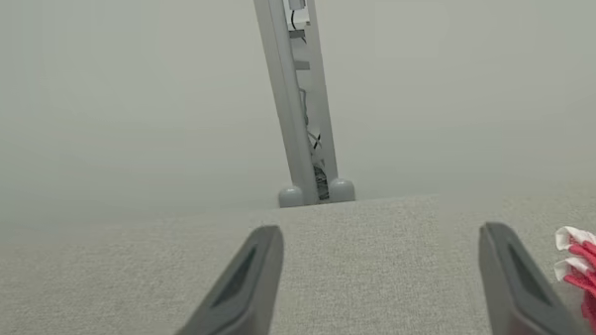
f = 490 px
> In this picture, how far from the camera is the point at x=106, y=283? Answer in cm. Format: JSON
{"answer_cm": 37.1}
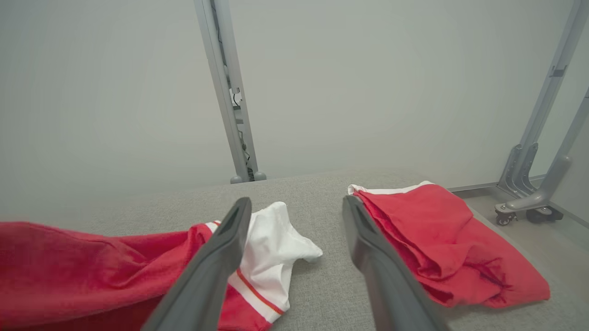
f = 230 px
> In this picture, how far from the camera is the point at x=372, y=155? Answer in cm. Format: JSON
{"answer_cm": 76.7}
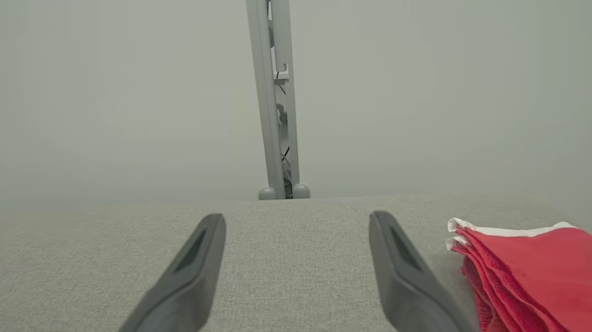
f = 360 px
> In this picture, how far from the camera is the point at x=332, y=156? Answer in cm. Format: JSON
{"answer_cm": 78.1}
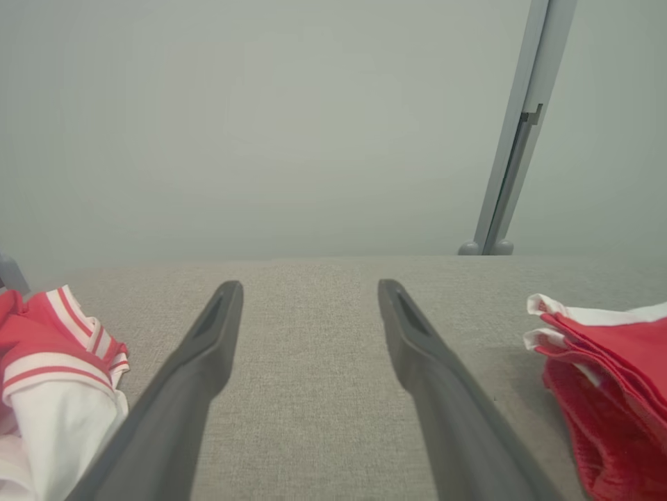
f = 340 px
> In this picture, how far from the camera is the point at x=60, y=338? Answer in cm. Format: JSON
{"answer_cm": 18.4}
